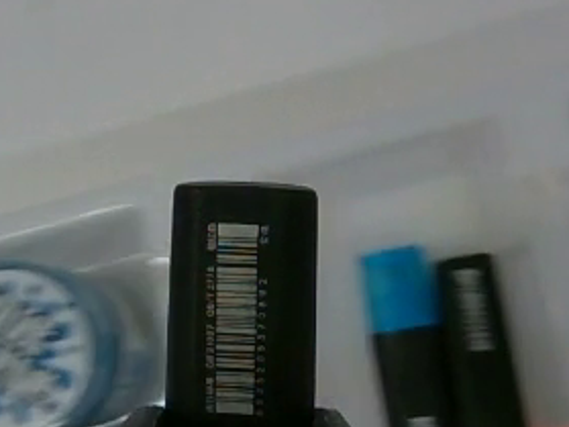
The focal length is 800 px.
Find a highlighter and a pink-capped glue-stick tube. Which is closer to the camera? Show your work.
Highlighter: at (488, 421), depth ≈ 30.9 cm
Pink-capped glue-stick tube: at (239, 383), depth ≈ 13.1 cm
Comparison: 13.1 < 30.9
Answer: pink-capped glue-stick tube
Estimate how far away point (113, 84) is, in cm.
35.2
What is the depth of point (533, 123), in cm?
25.2
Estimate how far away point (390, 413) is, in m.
0.319
